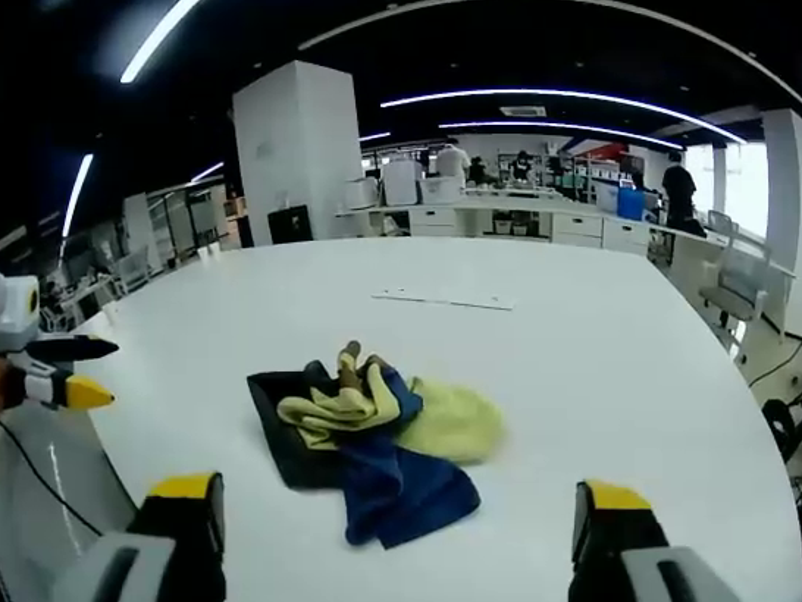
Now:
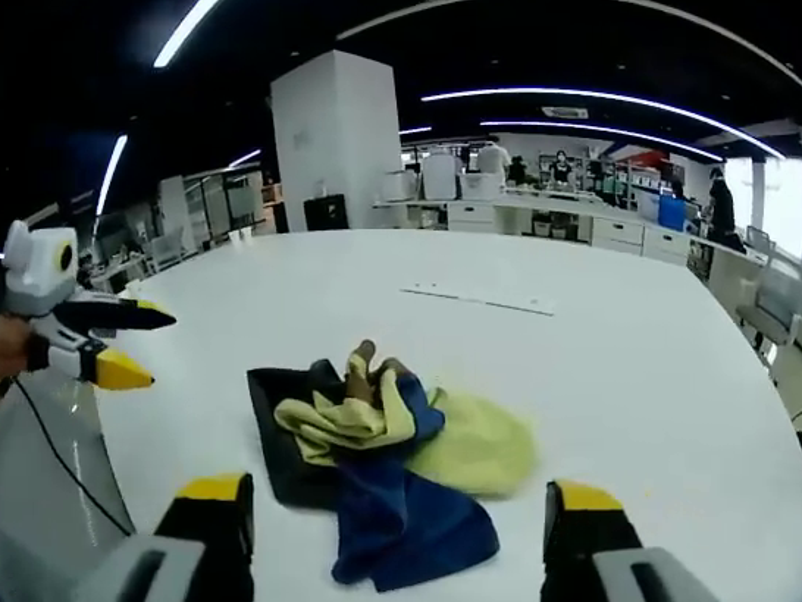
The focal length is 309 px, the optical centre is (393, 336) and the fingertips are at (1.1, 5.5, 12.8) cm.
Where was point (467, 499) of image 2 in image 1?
[449, 466]
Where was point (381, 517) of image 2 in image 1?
[380, 483]
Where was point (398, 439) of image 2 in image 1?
[387, 419]
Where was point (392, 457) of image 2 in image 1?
[382, 435]
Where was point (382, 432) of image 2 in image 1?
[374, 413]
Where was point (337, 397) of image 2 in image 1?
[331, 390]
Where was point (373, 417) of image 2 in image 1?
[365, 402]
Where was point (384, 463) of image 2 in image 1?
[376, 440]
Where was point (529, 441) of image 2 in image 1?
[494, 416]
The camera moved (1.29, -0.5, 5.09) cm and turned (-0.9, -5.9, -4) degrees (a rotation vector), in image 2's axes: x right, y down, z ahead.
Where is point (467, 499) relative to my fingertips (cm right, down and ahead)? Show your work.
Same point in image 1: (449, 466)
Lens distortion: too large to triangulate
Depth by eye ≈ 19.3 cm
Right of the camera ≈ 5.2 cm
Down from the camera ≈ 11.6 cm
Offset = (right, down, depth) − fingertips = (5.2, 11.6, 19.3) − (1.1, 5.5, 12.8) = (4.1, 6.1, 6.5) cm
Would the fingertips close on that exact spot? no
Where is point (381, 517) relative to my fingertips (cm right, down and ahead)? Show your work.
Same point in image 1: (380, 483)
Lens distortion: too large to triangulate
Depth by eye ≈ 17.7 cm
Right of the camera ≈ -0.8 cm
Down from the camera ≈ 11.8 cm
Offset = (right, down, depth) − fingertips = (-0.8, 11.8, 17.7) − (1.1, 5.5, 12.8) = (-1.9, 6.3, 4.9) cm
Would the fingertips close on that exact spot? no
